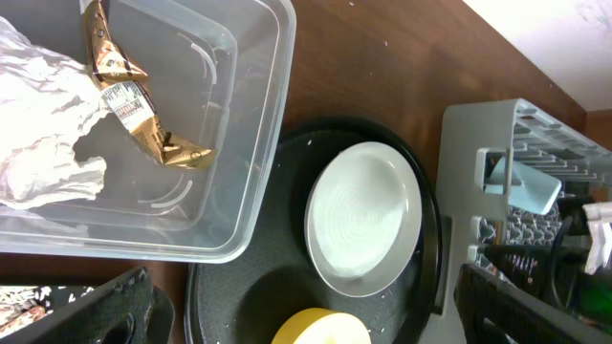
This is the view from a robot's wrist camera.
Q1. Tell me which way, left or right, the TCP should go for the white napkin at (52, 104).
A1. Left, as far as I can tell.

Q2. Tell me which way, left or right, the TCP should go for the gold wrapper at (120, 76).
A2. Left, as far as I can tell.

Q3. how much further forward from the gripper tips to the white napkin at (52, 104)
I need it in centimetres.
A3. I'd say 13.0 cm.

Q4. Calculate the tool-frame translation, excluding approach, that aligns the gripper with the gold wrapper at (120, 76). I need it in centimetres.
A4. It's 13.1 cm left and 3.8 cm up in the gripper's frame.

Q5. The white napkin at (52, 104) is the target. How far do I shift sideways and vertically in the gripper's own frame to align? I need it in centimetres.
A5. In the gripper's frame, pointing the fingers straight at the white napkin at (52, 104) calls for a shift of 16.7 cm left and 2.4 cm up.

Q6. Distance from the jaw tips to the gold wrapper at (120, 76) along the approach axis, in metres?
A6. About 0.153 m, forward only.

